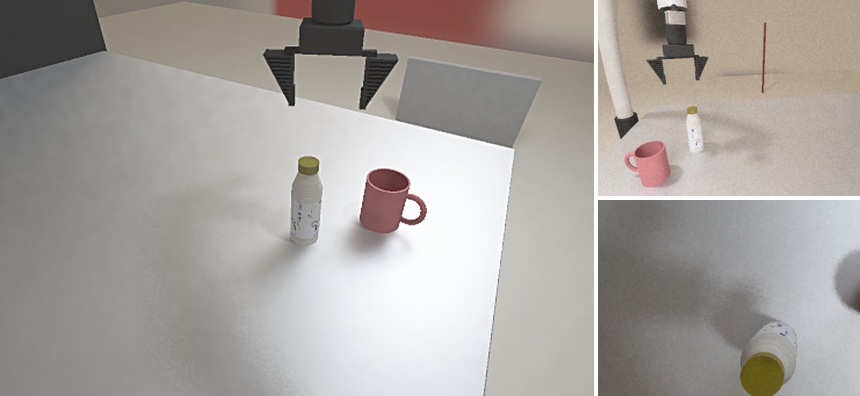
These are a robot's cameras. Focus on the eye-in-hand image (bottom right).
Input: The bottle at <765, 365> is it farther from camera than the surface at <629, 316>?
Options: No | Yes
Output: No
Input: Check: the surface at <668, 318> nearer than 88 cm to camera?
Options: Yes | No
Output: Yes
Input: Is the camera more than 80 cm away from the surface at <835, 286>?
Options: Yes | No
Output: No
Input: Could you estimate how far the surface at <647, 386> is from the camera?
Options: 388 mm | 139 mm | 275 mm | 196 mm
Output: 388 mm
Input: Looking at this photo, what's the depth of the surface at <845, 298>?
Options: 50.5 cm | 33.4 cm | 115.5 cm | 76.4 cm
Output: 33.4 cm
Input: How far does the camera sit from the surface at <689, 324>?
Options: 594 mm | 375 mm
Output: 375 mm
